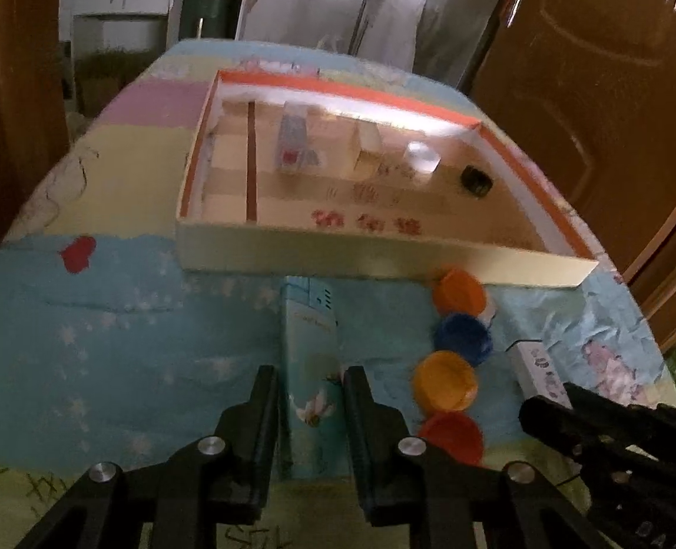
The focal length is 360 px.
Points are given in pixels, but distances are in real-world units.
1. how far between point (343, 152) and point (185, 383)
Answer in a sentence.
It's about 8.7 inches.
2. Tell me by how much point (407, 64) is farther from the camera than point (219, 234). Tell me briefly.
Around 45.9 inches, I think.
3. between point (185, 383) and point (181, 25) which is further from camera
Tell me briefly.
Point (181, 25), I'd say.
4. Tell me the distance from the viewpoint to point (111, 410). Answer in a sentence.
Its depth is about 4.4 inches.
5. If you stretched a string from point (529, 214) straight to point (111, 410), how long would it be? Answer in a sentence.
I get 14.0 inches.
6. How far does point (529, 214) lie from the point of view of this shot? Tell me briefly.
12.3 inches from the camera.
